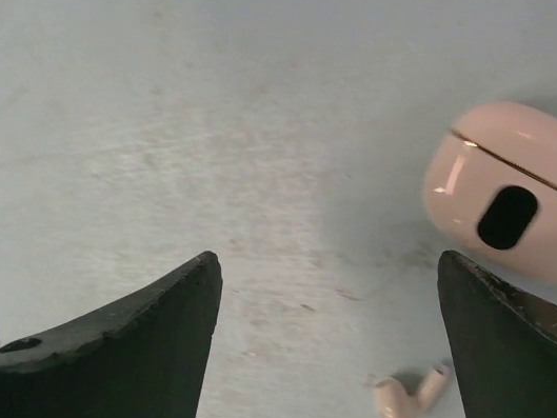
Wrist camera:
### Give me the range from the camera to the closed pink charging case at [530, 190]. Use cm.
About 12 centimetres from the camera.

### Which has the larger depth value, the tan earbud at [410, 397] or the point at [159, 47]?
My answer is the point at [159, 47].

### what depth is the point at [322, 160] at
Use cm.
The depth is 17 centimetres.

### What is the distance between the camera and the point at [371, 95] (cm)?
Approximately 15 centimetres.

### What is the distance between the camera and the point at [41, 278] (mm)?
Close to 266 millimetres.

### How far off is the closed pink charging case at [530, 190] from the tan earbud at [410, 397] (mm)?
Straight line: 90 millimetres.

